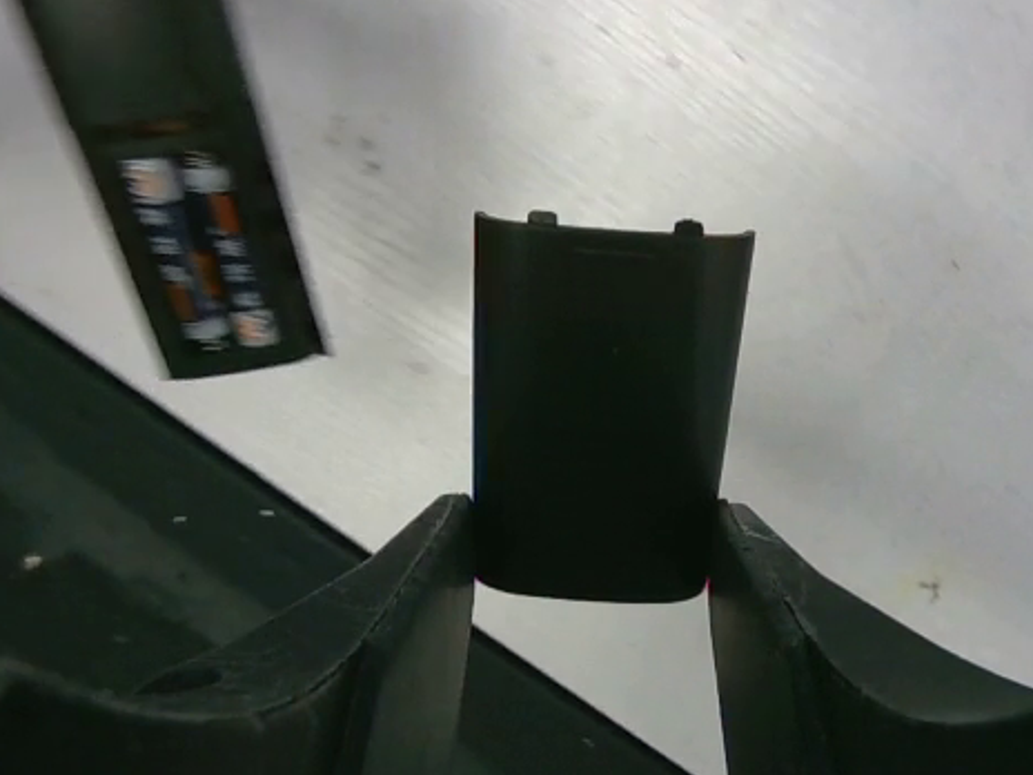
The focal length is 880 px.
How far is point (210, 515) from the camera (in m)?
0.317
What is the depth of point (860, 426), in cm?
28.3
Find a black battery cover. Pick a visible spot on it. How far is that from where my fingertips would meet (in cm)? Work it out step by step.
Where the fingertips would meet: pixel (590, 517), depth ~ 14.9 cm
Black battery cover: pixel (608, 399), depth ~ 12.9 cm
Ahead = object depth - fingertip depth = 12.9 - 14.9 = -2.0 cm
Right of the fingertips ~ 0.3 cm
Down from the fingertips ~ -2.0 cm
Straight-line distance = sqrt(ahead**2 + right**2 + down**2) = sqrt((-2.0)**2 + 0.3**2 + (-2.0)**2) = 2.8 cm
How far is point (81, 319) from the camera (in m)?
0.308
